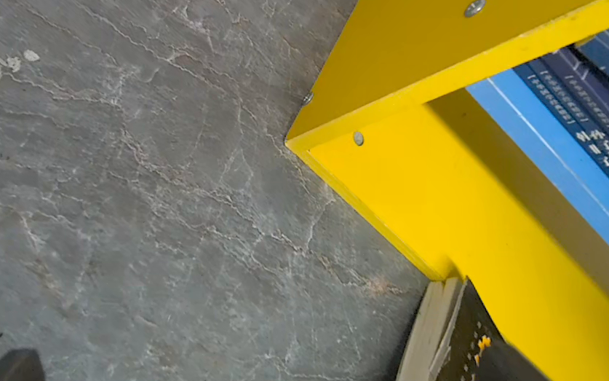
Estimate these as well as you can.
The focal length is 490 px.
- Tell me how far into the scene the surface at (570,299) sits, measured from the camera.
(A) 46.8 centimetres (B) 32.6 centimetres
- A
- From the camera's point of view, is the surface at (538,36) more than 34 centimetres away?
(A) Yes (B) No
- B
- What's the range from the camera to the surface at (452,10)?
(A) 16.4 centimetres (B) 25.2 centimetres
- B
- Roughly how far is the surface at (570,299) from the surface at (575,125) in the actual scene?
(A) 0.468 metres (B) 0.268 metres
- B
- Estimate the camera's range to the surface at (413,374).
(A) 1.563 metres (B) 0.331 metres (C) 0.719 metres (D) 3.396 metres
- B
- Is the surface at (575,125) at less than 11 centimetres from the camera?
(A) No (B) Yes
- A
